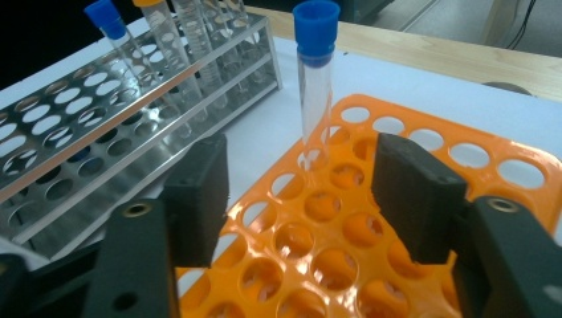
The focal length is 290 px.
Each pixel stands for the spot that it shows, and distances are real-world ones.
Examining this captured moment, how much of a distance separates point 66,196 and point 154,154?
63 mm

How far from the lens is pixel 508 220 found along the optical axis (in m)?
0.063

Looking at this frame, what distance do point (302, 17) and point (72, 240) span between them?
210mm

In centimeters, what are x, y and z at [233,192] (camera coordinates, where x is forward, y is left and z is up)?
(22.0, 3.5, -2.6)

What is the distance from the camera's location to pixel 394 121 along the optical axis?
18.1 centimetres

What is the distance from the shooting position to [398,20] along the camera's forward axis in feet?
5.542

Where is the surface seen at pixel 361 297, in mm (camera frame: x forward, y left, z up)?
(113, -32, -55)

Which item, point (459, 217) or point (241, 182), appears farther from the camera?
point (241, 182)

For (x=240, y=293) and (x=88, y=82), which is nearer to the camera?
(x=240, y=293)

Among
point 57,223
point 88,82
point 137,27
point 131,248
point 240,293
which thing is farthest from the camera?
point 137,27

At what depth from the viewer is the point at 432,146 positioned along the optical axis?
6.26 inches

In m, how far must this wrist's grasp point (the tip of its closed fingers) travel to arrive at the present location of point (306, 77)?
0.040

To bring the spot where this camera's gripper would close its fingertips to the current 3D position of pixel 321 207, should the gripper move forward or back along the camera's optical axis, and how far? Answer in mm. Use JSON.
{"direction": "forward", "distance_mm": 32}

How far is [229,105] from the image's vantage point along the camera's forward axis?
0.858 ft

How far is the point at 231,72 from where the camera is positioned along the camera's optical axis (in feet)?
0.821

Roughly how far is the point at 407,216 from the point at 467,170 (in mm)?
81

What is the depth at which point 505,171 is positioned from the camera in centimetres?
19.0

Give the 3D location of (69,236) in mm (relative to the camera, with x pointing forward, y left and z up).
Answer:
(199, 147, -54)

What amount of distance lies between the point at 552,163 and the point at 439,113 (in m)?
0.109

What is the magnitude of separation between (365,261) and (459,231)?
5.6cm

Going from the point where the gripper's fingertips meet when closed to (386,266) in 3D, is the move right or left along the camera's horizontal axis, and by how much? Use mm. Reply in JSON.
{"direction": "right", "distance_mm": 35}

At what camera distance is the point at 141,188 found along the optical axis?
0.222 meters

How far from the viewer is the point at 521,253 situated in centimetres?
5.4

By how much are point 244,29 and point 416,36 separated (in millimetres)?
238

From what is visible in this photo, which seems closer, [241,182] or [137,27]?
[241,182]

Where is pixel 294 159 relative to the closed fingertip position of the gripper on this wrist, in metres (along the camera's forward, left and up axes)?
(0.054, 0.001, 0.006)

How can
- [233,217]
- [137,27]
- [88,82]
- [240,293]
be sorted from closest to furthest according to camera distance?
[240,293] → [233,217] → [88,82] → [137,27]
